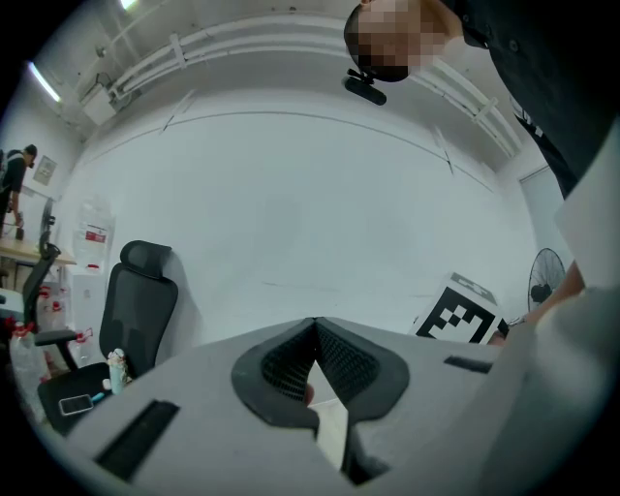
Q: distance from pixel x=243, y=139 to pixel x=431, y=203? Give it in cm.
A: Best guess: 127.2 centimeters.
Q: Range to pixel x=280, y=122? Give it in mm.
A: Approximately 801 millimeters.
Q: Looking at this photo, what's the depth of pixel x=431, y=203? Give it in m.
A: Approximately 0.777 meters.
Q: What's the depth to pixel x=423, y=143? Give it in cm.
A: 90.9 centimeters, roughly.
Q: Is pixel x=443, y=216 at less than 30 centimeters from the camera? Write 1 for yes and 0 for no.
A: 0
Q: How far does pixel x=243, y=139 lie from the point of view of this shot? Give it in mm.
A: That's 749 millimeters.
